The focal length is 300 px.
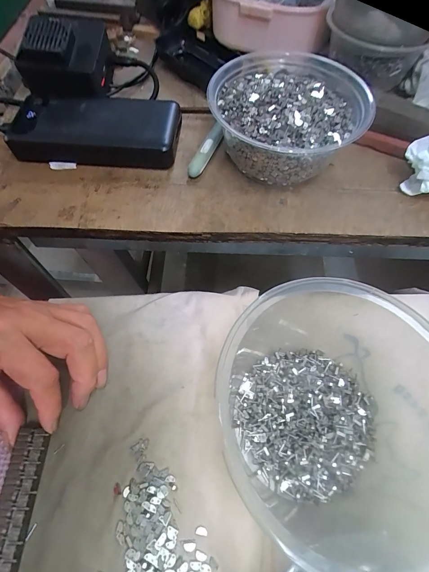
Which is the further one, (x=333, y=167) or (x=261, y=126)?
(x=333, y=167)

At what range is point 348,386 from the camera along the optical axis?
0.224 metres

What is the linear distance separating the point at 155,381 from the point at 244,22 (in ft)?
1.401

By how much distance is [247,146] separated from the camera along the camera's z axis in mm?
243

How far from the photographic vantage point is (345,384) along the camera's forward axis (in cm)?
22.4

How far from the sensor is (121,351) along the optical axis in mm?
238

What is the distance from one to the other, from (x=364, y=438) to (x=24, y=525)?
221 mm

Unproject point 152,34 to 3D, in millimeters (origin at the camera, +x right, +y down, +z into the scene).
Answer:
(-82, -334, 405)

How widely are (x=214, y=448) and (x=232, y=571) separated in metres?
0.063

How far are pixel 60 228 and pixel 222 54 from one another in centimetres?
28.4

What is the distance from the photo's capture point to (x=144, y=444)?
0.207 m

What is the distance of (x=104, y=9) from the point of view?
42.1 cm

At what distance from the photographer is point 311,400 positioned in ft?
0.712

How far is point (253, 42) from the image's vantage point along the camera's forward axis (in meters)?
0.367

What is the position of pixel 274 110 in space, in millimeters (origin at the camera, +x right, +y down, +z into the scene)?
(49, -141, 245)

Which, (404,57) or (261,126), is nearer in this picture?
(261,126)

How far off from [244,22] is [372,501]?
49.7 cm

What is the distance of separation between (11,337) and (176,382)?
111mm

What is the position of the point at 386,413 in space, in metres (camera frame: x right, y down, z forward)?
(0.129, 0.096, 0.229)

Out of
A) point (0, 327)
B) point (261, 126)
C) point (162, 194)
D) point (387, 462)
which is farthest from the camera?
point (162, 194)

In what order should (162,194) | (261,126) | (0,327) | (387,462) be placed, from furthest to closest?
1. (162,194)
2. (261,126)
3. (387,462)
4. (0,327)

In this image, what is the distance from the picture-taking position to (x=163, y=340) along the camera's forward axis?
0.795ft

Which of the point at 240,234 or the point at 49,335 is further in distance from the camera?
the point at 240,234
